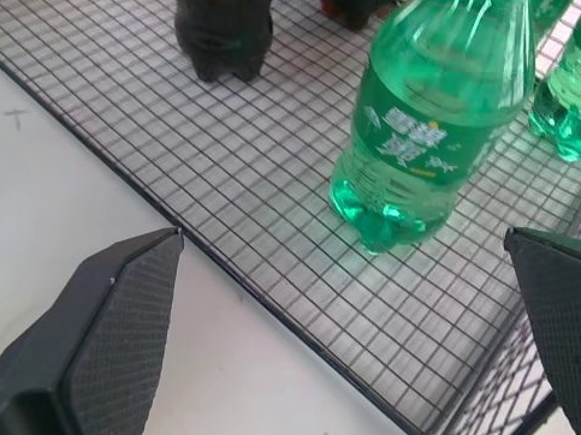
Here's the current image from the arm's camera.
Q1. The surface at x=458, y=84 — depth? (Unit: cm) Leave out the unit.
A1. 16.1

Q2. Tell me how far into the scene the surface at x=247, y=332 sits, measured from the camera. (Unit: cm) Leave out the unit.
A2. 22.6

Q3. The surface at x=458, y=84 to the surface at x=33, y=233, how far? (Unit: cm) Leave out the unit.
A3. 21.2

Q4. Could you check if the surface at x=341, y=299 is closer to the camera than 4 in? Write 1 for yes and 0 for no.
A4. 0

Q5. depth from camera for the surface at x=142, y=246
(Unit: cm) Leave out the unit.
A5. 8.0

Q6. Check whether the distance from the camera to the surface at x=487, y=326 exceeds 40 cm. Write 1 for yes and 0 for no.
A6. 0

